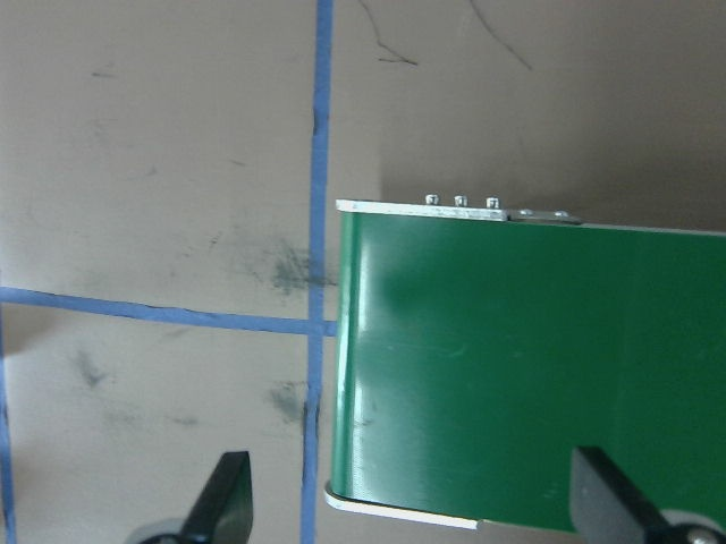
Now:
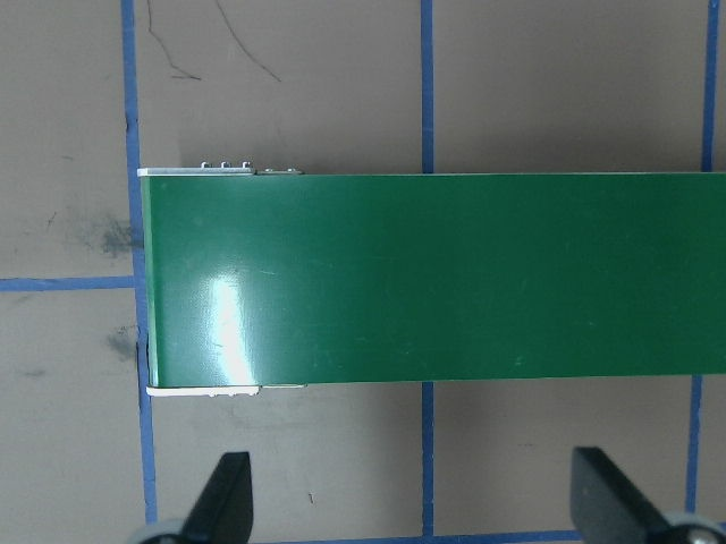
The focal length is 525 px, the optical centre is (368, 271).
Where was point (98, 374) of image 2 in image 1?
[256, 433]
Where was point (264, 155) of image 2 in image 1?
[496, 175]
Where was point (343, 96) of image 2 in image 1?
[624, 93]
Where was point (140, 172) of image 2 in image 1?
[341, 205]
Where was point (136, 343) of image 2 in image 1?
[304, 404]
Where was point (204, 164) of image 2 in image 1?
[430, 199]
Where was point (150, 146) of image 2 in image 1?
[341, 154]
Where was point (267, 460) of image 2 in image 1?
out of view
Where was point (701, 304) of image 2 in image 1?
out of view
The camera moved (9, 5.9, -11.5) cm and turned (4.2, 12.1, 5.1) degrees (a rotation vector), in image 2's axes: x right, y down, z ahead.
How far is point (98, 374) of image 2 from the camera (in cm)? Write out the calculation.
Match in image 1: (256, 433)
Lens distortion: small
Corrected for the turn = (256, 433) rotated by (-4.2, -12.1, -5.1) degrees = (146, 505)
Shift in y = 505 - 374 = 131 px
Pixels from centre = 505 - 271 = 234 px
Depth = (focal length × move down - pixels from centre × move ahead) / shift = (525 × 5.9 - 234 × (-11.5)) / 131 = (3097.5 - (-2691)) / 131 = 5788.5 / 131 = 44.2 cm
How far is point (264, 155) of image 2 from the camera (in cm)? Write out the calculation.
Match in image 1: (496, 175)
Lens distortion: small
Corrected for the turn = (496, 175) rotated by (-4.2, -12.1, -5.1) degrees = (375, 211)
Shift in x = 375 - 264 = 111 px
Pixels from centre = 375 - 368 = 7 px
Depth = (focal length × move right - pixels from centre × move ahead) / shift = (525 × 9 - 7 × (-11.5)) / 111 = (4725 - (-80.5)) / 111 = 4805.5 / 111 = 43.3 cm
